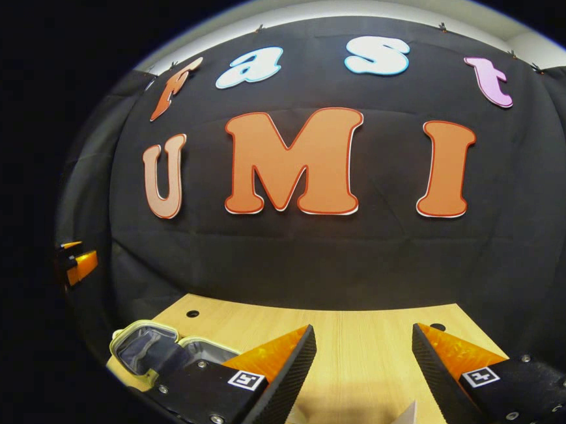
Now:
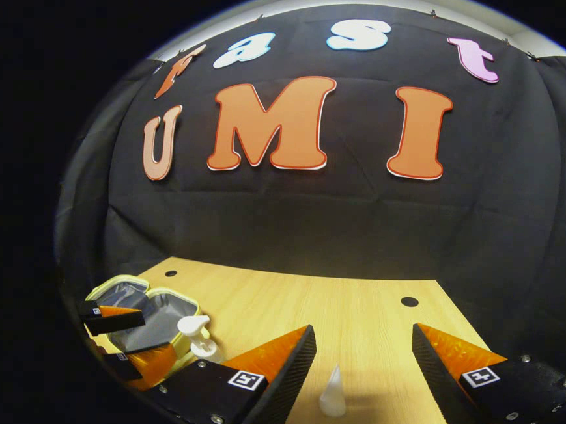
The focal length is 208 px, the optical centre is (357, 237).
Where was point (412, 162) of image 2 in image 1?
[440, 202]
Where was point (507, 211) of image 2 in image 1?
[521, 237]
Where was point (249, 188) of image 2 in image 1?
[275, 233]
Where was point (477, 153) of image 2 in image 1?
[496, 185]
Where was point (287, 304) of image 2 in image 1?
[326, 344]
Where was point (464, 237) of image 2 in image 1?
[482, 264]
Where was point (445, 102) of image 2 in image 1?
[469, 135]
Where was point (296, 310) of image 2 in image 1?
[337, 349]
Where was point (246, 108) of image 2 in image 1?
[264, 143]
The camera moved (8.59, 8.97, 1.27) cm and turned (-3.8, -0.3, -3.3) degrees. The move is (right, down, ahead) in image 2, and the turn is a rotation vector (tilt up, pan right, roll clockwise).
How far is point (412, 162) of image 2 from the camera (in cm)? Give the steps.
In image 1: (440, 202)
Lens distortion: too large to triangulate
Depth by eye ≈ 50.6 cm
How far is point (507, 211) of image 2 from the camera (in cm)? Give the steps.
In image 1: (521, 237)
Lens distortion: too large to triangulate
Depth by eye ≈ 52.9 cm
